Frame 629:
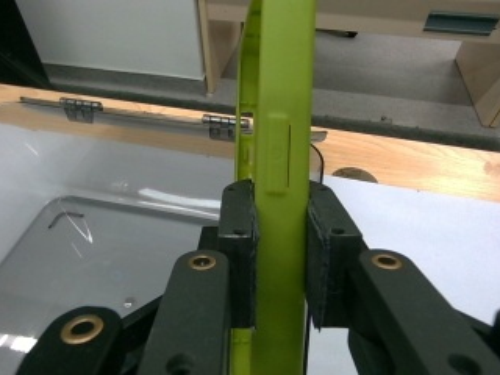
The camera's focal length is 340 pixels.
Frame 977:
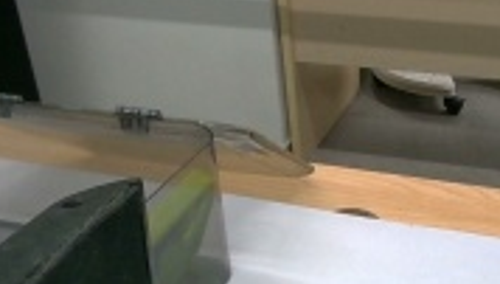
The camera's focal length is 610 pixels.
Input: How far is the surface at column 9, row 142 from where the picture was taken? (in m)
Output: 0.449m
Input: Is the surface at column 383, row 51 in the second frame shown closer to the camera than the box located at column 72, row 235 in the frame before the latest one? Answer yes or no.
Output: no
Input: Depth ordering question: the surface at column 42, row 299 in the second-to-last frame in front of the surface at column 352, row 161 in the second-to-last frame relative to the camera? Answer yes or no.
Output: yes
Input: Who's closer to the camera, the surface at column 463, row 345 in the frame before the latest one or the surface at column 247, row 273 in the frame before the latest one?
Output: the surface at column 463, row 345 in the frame before the latest one
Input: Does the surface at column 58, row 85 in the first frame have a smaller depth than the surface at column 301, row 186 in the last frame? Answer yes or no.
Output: no
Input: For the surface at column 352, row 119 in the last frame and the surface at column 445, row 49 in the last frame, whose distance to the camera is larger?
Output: the surface at column 352, row 119 in the last frame
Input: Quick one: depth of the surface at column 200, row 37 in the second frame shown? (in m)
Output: 1.629m
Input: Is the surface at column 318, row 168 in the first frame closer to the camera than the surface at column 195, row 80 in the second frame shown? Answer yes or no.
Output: yes
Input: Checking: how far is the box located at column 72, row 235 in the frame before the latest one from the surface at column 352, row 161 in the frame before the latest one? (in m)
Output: 0.278m
